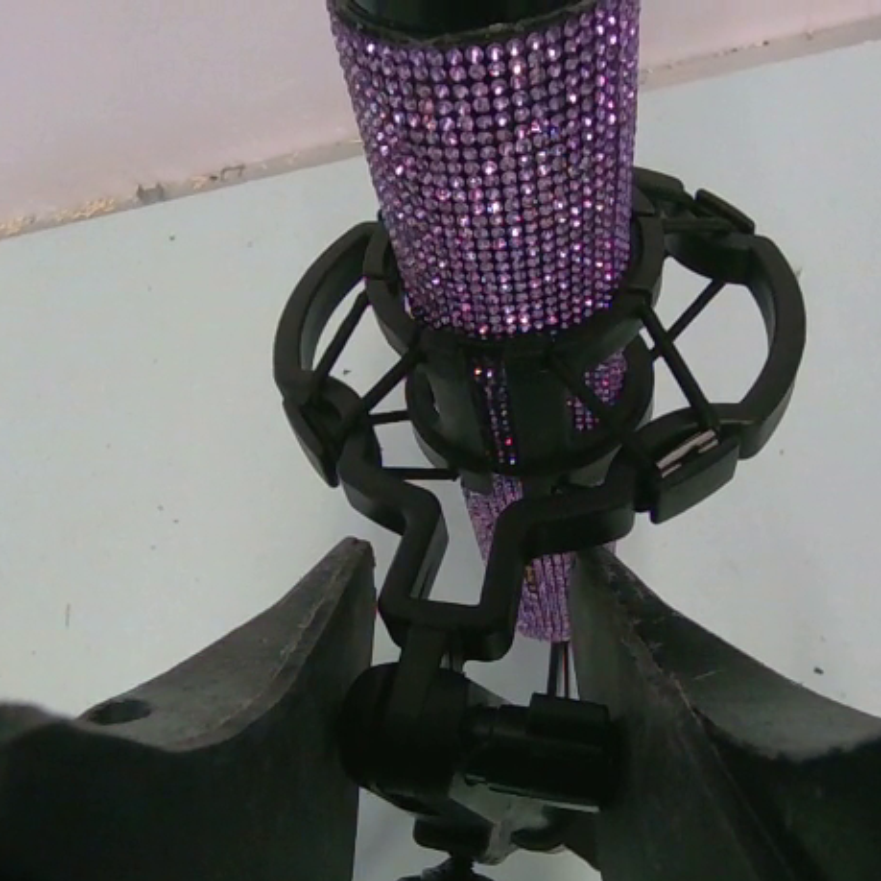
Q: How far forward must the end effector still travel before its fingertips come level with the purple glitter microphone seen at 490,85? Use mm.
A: around 19 millimetres
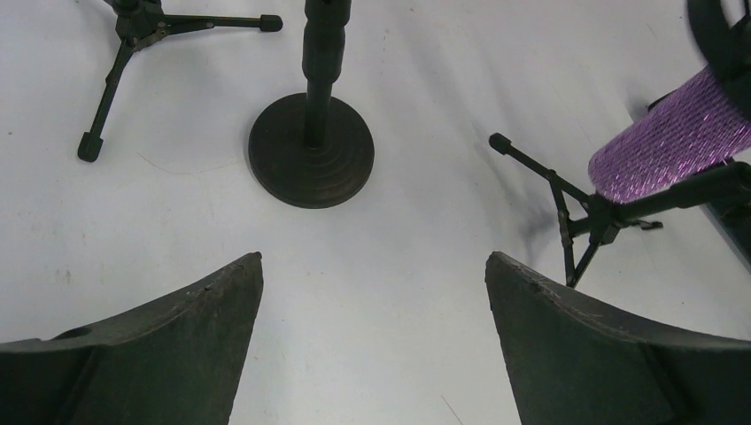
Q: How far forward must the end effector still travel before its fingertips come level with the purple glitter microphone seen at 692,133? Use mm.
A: around 62 millimetres
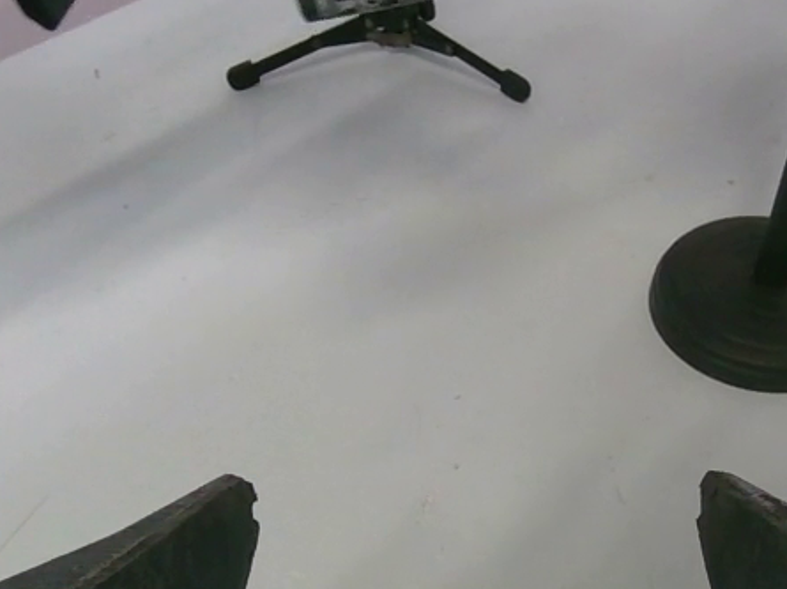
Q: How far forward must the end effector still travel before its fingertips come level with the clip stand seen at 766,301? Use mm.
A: around 185 millimetres
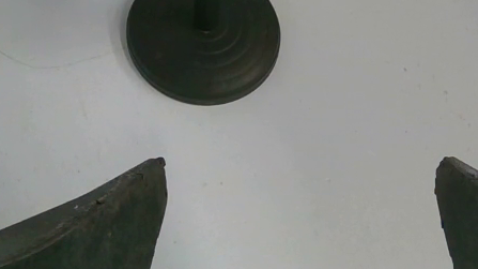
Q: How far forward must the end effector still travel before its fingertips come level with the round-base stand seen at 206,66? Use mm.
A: around 148 millimetres
